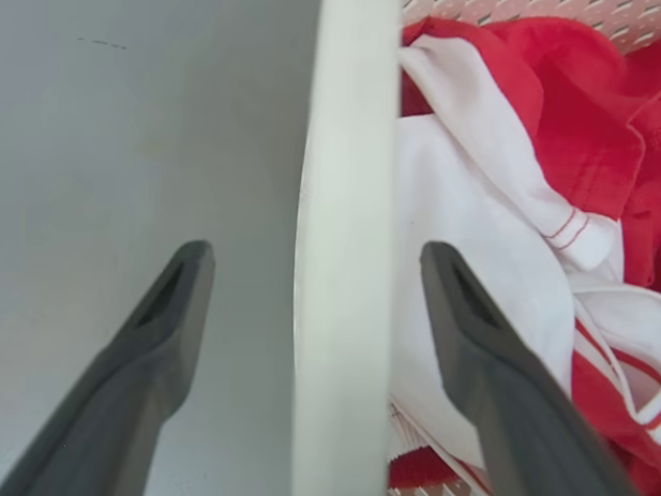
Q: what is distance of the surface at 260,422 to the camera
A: The depth is 212 mm.
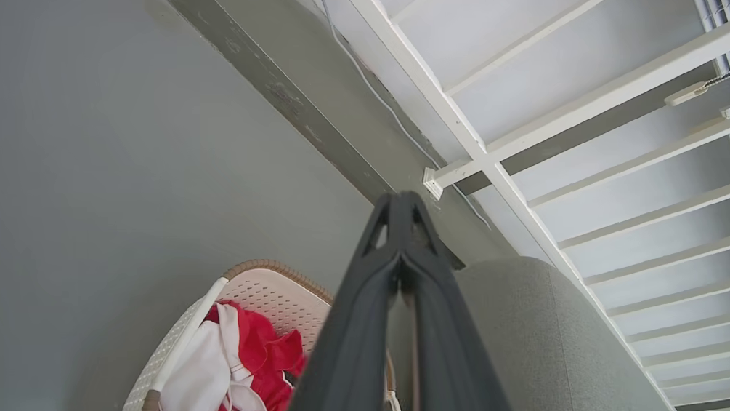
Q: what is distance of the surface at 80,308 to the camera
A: The depth is 387 mm.
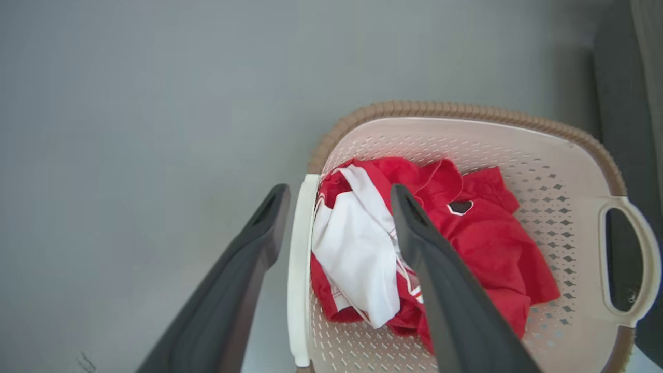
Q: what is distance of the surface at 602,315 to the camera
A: The depth is 197 mm.
